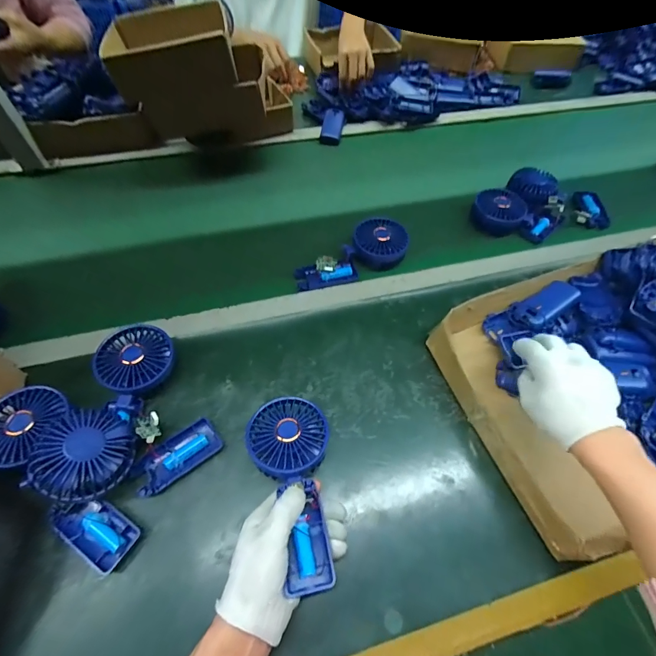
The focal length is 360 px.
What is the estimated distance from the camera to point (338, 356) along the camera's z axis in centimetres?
48.7

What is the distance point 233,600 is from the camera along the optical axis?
0.295m

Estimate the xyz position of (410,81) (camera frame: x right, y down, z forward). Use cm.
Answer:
(19.9, -59.1, 86.4)

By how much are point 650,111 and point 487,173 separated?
40.4 cm

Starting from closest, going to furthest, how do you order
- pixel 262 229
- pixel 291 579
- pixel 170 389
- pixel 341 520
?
pixel 291 579, pixel 341 520, pixel 170 389, pixel 262 229

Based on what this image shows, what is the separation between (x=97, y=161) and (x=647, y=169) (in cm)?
115.7

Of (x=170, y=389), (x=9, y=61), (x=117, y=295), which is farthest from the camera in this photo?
(x=9, y=61)

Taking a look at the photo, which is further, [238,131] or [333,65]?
[333,65]

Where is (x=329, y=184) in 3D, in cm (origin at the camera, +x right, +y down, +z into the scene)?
(0.4, -33.3, 84.0)

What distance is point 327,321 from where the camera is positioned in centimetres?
51.2

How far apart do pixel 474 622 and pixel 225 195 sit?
0.834m

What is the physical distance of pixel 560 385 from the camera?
1.151ft

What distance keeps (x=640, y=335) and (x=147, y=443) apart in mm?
625

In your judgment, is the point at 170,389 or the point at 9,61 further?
the point at 9,61

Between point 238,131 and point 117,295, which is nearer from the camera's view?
point 117,295

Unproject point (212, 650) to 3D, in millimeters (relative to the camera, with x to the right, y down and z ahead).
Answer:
(-90, 253, 286)

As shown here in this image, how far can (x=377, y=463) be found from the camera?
42.5cm

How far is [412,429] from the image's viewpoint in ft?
1.479

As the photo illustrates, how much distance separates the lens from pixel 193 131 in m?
0.714

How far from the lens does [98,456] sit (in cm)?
36.3

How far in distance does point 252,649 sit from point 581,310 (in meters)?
0.531

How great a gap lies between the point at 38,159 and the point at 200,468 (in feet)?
2.292

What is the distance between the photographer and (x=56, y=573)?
351 millimetres
